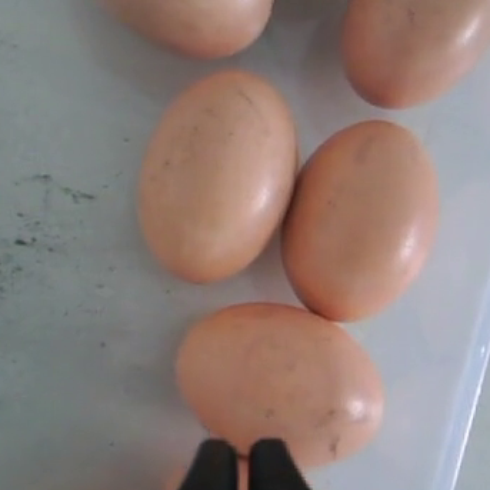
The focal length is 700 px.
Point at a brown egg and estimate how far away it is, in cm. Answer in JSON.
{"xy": [359, 232], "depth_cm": 18.5}
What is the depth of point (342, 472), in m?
0.223
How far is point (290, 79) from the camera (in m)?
0.222
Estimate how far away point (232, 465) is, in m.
0.104
